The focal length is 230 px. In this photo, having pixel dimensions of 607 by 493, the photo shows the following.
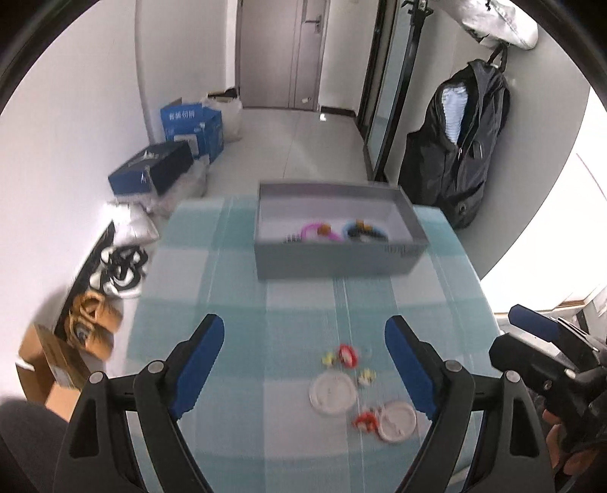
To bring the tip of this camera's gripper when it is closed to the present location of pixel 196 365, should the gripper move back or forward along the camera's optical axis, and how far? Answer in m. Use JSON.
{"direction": "back", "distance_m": 0.055}

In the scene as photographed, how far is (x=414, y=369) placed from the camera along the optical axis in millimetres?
74

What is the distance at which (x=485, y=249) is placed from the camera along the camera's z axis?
16.62 inches

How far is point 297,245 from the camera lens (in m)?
0.206

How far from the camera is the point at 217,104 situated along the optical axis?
43.61 inches

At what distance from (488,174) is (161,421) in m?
0.628

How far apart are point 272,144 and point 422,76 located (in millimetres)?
1035

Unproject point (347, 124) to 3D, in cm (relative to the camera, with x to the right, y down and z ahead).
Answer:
(40.3, -122.0, 184.3)

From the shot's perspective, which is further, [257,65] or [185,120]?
[257,65]

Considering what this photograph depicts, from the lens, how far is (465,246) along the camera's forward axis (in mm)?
500

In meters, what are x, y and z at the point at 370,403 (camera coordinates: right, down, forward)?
(0.061, 0.131, 0.176)

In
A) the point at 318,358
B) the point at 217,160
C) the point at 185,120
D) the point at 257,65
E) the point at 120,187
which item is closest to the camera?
the point at 318,358

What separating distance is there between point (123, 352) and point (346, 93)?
8.282 feet

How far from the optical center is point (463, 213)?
40.9cm

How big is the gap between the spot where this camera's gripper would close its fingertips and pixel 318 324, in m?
0.098

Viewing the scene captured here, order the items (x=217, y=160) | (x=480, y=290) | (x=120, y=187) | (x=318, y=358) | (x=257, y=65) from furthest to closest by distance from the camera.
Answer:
(x=257, y=65)
(x=217, y=160)
(x=120, y=187)
(x=480, y=290)
(x=318, y=358)

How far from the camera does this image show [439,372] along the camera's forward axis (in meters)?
0.065

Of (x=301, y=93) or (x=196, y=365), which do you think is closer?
(x=196, y=365)

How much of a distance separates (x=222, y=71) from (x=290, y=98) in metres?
0.744

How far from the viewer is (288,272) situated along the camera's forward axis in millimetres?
237

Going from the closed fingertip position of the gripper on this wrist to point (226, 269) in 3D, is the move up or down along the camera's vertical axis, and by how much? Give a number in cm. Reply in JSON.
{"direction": "up", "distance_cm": 2.3}

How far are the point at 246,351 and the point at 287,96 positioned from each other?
7.937 feet

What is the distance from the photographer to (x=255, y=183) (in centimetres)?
109.4

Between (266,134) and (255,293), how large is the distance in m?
1.598

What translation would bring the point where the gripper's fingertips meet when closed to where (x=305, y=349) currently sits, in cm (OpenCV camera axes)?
(0.2, 4.9, 7.5)

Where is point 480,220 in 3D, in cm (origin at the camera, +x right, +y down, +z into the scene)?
(42.5, -9.2, 43.7)

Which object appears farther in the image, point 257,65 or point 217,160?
point 257,65
